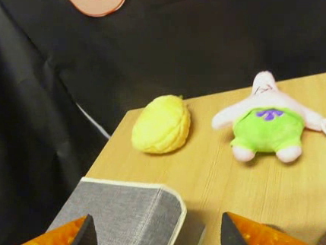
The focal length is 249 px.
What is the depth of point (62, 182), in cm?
104.0
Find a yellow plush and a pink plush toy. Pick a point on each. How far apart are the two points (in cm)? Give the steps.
Yellow plush: pixel (162, 123), depth ≈ 61.5 cm
Pink plush toy: pixel (272, 121), depth ≈ 42.4 cm
Gap across the image ≈ 20.0 cm
Depth gap = 61.5 − 42.4 = 19.1 cm
Straight-line distance = √(gap across the image² + depth gap²) = √(20.0² + 19.1²) = 27.7 cm
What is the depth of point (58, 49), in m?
1.003
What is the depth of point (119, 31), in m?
0.838
